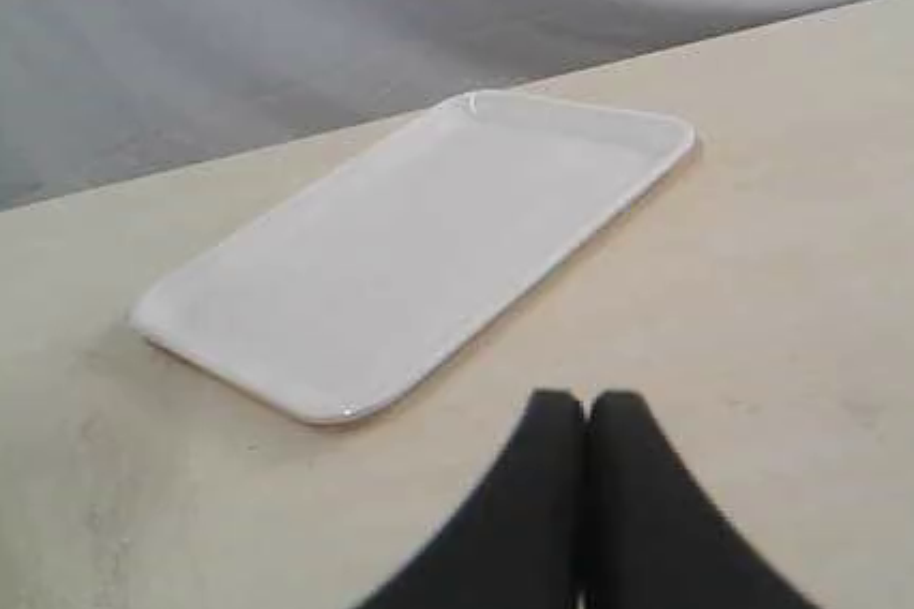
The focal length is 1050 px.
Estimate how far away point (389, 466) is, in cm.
40.4
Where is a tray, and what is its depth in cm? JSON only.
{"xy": [415, 249], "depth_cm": 53.1}
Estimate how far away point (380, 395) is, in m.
0.432
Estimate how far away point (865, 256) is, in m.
0.447
